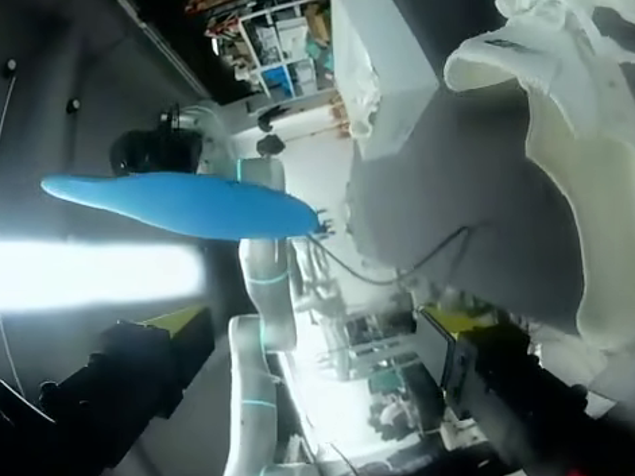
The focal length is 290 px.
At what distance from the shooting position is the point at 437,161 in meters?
0.496

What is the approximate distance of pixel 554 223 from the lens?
0.222m

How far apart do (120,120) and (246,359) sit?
3.320 meters

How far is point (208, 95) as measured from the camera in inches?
175.72

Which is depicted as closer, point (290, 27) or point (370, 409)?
point (290, 27)

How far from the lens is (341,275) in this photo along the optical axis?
4.207 metres

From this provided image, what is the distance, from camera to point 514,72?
65 millimetres

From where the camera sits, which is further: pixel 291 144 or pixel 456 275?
pixel 291 144

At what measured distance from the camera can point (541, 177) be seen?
0.744 feet

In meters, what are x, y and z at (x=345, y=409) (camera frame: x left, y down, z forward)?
(-0.431, 2.688, 3.857)

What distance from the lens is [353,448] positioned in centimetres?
366.1

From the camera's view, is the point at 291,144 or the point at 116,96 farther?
the point at 291,144

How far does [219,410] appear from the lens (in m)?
3.046

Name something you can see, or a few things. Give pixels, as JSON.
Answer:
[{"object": "shoe", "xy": [599, 153]}]

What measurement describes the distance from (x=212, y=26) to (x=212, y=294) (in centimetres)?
398.1

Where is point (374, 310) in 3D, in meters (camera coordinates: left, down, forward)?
(-0.840, 1.102, 4.128)

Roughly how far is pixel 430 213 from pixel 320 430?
4564mm

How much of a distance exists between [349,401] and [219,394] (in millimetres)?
1941
